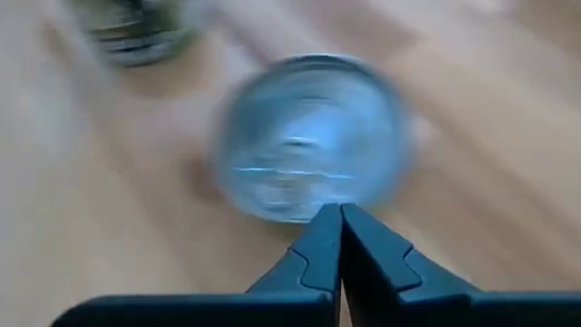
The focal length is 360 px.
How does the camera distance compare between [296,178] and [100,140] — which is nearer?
[296,178]

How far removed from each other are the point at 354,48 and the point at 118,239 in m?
0.17

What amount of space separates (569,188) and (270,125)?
140mm

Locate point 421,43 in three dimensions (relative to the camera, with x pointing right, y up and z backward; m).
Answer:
(0.078, 0.071, -0.207)

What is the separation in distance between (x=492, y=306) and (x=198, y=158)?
0.589ft

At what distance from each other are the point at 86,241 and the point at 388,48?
0.642 ft

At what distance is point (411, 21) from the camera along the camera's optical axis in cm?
21.6

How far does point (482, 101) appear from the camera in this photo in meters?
0.18

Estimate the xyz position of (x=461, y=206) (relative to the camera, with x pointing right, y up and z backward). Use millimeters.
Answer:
(78, -20, -161)

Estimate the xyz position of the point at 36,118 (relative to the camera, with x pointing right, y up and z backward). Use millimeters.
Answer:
(-161, 29, -235)

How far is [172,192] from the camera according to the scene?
0.629 feet

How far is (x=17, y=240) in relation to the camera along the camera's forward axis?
19.5 cm

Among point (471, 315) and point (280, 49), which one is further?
point (280, 49)

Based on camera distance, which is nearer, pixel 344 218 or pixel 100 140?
pixel 344 218

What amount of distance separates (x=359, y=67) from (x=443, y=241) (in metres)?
0.09

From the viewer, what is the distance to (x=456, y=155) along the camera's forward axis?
172mm

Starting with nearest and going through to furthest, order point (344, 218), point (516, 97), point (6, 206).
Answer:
point (344, 218), point (516, 97), point (6, 206)

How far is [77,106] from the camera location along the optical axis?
0.23 meters

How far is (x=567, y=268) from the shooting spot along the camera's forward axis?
0.465ft

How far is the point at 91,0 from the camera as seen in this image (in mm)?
243

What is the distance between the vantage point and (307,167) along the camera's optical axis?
0.540 ft

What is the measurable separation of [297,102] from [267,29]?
0.288ft

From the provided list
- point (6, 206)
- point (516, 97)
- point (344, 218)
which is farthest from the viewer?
point (6, 206)
